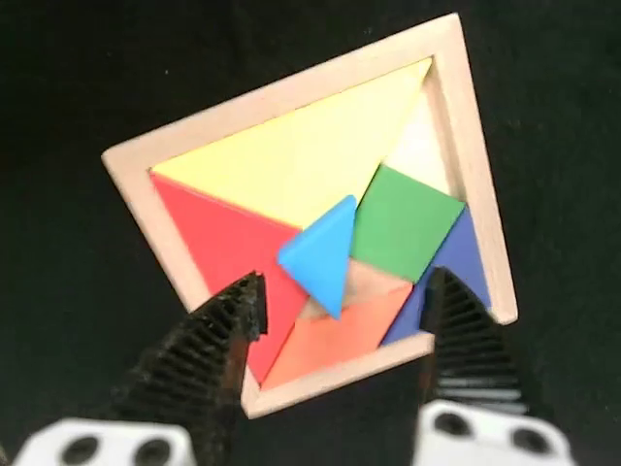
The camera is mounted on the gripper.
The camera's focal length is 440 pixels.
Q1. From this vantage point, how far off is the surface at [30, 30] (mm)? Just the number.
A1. 134

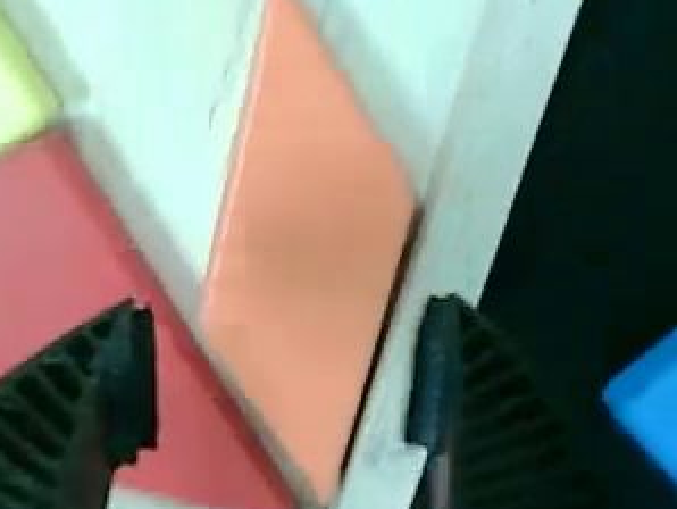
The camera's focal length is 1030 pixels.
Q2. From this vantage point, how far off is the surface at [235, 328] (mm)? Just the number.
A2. 151

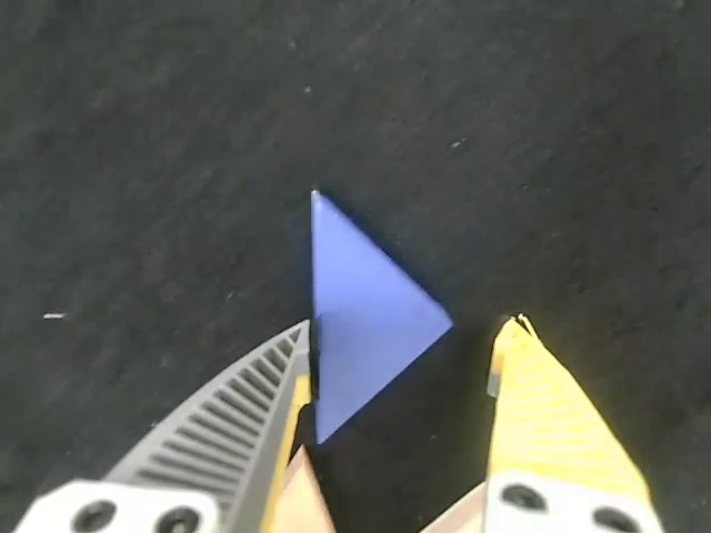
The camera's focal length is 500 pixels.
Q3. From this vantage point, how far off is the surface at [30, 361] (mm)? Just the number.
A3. 123

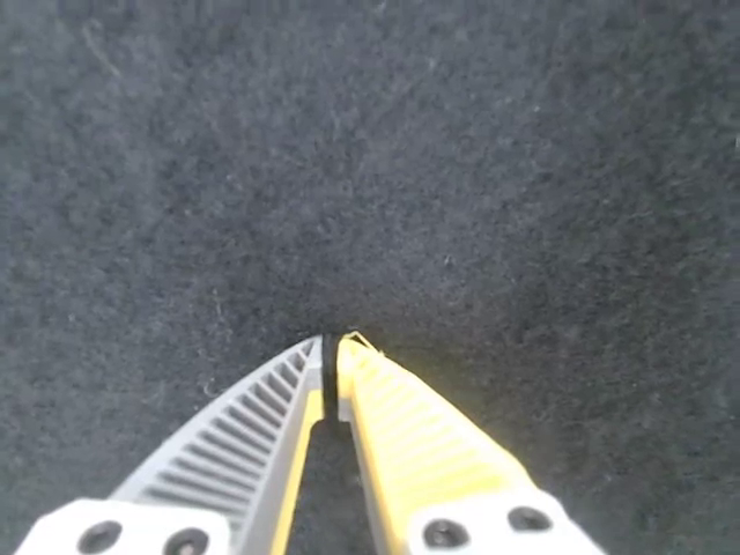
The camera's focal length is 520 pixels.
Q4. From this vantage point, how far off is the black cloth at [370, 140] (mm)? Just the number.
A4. 94

